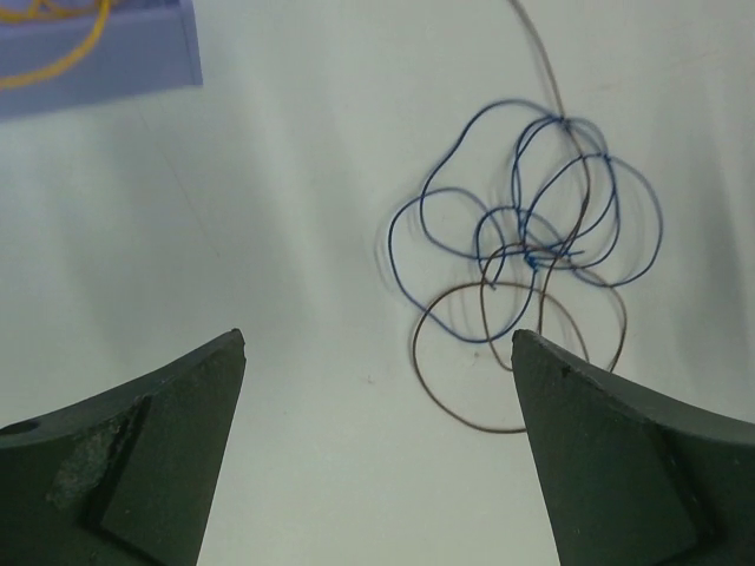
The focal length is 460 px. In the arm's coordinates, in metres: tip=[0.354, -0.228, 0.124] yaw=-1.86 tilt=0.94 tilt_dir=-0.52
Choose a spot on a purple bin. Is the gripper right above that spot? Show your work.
Purple bin: at (148, 50)
Going straight down, the gripper lands at: (317, 323)
Error right in the picture ≈ -0.078 m
Error up in the picture ≈ 0.115 m
Picture right, in the arm's axes = (cos(yaw), sin(yaw)) = (cos(-1.86), sin(-1.86)) = (-0.285, -0.958)
Picture up, in the arm's axes = (-sin(yaw), cos(yaw)) = (0.958, -0.285)
Move = error right · picture right + error up · picture up = -0.078 · (-0.285, -0.958) + 0.115 · (0.958, -0.285) = (0.132, 0.042) m
Goal = tip + move = (0.354, -0.228) + (0.132, 0.042) = (0.486, -0.186) m
Length of the move = √(0.132² + 0.042²) = 0.139 m
Lined up (within 0.02 m)? 0.139 ≥ 0.02, so no
